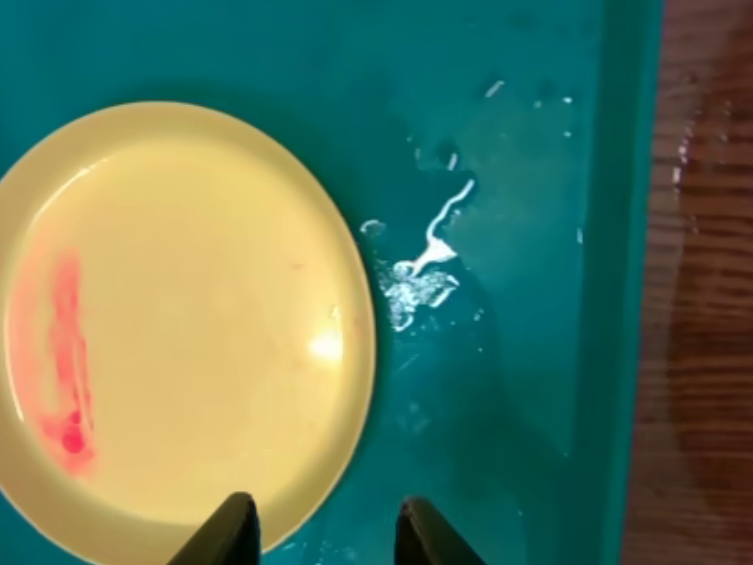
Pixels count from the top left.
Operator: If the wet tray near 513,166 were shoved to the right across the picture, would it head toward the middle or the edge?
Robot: the edge
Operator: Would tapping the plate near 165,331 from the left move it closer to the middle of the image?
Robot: yes
